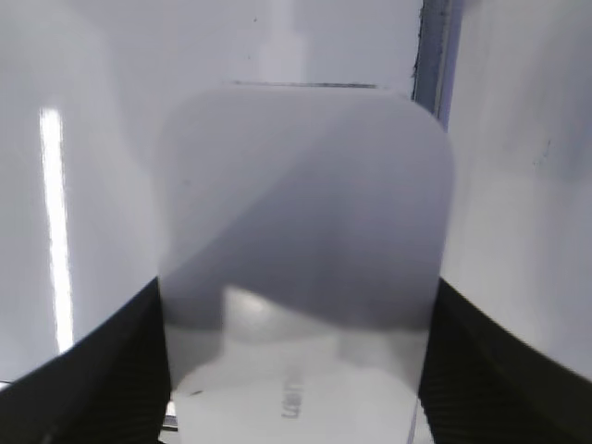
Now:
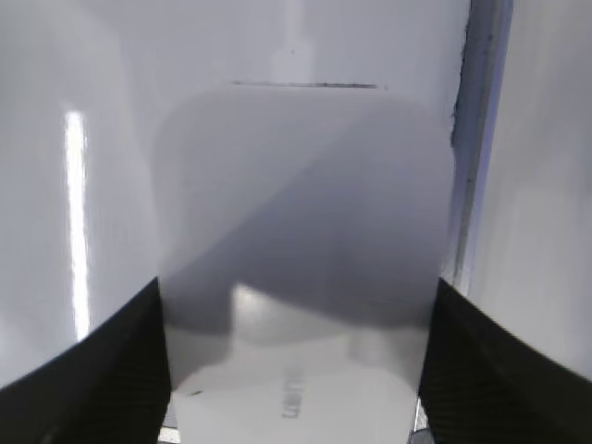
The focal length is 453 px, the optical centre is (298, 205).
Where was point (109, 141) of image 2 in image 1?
[88, 137]
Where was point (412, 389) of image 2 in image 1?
moved
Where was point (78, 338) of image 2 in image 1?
[57, 341]
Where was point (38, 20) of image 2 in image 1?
[15, 16]
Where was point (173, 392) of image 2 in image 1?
on the gripper
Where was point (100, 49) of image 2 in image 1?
[78, 44]
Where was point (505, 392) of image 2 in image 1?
on the gripper
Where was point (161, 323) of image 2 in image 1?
on the gripper
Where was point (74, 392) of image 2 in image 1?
on the gripper
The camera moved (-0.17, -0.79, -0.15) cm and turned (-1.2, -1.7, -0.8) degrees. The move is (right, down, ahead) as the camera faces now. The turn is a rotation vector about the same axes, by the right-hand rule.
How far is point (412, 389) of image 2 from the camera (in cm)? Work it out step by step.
Same point in image 1: it moved, so can't triangulate
Depth by eye ≈ 10.8 cm
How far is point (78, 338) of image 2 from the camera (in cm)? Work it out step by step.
Same point in image 1: (57, 341)
Lens distortion: small
Without the rotation = (57, 341) rotated by (1.2, 1.7, 0.8) degrees = (74, 326)
Disparity in y = 326 - 338 = -12 px
Pixels from centre = 326 - 205 = 121 px
Depth = (focal length · move down - pixels from centre · move ahead) / disparity = (453 · (-0.79) - 121 · (-0.15)) / (-12) = (-357.87 - (-18.15)) / (-12) = -339.72 / (-12) = 28.3 cm
